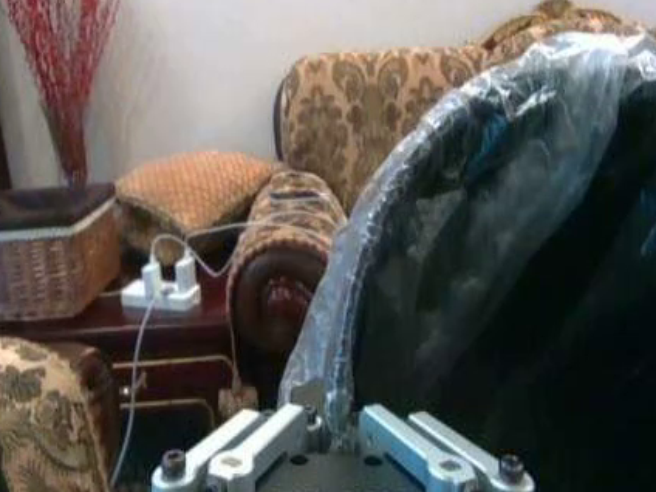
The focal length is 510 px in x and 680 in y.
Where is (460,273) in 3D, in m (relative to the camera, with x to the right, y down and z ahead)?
(0.069, 0.010, 0.269)

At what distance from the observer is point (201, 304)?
53.38 inches

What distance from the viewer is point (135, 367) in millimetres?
1325

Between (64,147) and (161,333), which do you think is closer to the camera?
(161,333)

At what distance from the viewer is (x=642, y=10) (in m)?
2.006

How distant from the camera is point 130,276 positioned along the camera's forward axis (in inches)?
60.51

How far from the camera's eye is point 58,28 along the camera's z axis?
1.781 metres

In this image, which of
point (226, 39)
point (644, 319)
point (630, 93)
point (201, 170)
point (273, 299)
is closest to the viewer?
point (630, 93)

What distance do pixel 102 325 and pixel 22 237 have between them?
0.268 m

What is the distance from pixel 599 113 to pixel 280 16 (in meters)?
1.844

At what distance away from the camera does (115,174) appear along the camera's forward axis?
6.638 feet

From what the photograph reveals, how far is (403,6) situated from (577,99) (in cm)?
184.6

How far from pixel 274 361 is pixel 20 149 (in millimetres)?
1443

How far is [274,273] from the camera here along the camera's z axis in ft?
3.926

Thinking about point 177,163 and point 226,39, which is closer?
point 177,163

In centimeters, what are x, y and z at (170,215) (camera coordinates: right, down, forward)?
(-48.2, -7.0, 151.3)

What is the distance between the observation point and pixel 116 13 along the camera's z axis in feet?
6.265

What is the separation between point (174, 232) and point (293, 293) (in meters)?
0.509

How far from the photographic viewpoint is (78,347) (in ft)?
2.731

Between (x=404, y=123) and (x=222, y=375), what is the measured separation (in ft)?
2.892

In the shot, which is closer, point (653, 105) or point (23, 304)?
point (653, 105)

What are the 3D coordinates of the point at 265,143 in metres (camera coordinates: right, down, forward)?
(-0.259, -0.315, 2.036)

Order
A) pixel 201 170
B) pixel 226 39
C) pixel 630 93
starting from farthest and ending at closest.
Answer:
pixel 226 39 > pixel 201 170 > pixel 630 93
